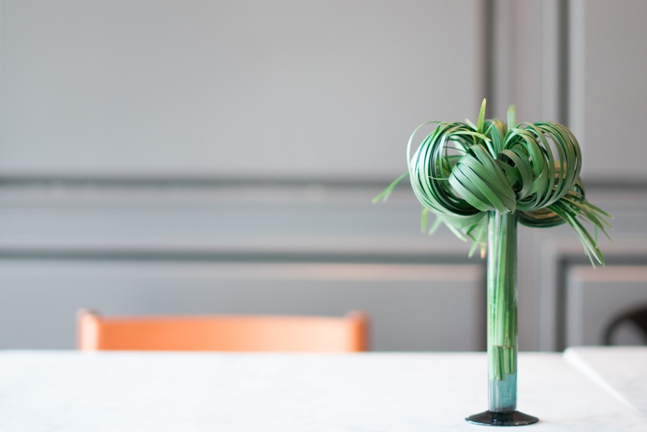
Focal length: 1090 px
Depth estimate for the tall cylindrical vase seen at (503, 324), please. 998 mm.
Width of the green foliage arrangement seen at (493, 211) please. 211 mm.
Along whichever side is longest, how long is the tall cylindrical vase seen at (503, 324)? 196 mm.
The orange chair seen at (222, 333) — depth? 1618 mm.
